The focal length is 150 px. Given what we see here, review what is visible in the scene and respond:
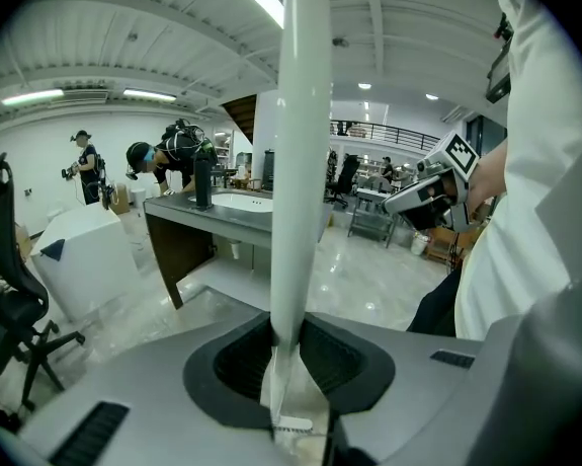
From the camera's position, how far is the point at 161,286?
0.96 meters

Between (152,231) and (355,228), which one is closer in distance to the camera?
(152,231)

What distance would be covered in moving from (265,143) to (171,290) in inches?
131.85

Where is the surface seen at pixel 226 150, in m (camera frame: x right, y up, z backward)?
(-2.219, 2.900, -4.723)

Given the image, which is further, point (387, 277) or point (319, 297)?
point (387, 277)

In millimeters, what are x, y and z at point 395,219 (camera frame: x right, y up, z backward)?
(1639, 225, -2164)

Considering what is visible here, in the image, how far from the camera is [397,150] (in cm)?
532.7

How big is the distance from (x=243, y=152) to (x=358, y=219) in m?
3.62

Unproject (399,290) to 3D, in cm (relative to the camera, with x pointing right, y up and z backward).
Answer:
(108.9, -56.0, -130.2)

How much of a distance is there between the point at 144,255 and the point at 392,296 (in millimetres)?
2569

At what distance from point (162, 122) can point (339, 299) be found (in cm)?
545.3

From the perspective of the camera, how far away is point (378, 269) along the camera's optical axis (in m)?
1.62

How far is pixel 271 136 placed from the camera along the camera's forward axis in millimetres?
3108

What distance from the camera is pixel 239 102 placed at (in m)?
3.10

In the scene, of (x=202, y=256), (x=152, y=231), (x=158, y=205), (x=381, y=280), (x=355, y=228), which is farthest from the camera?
(x=355, y=228)

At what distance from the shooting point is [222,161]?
4.82m

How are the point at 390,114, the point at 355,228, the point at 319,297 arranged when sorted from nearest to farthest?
the point at 319,297, the point at 355,228, the point at 390,114

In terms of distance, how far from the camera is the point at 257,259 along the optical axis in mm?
991

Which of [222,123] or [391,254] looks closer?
[391,254]

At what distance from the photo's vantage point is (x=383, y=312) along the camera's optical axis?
40.86 inches

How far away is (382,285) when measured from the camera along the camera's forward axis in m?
1.36

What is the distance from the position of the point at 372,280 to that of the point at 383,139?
6.59 meters

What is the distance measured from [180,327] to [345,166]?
3.56 meters
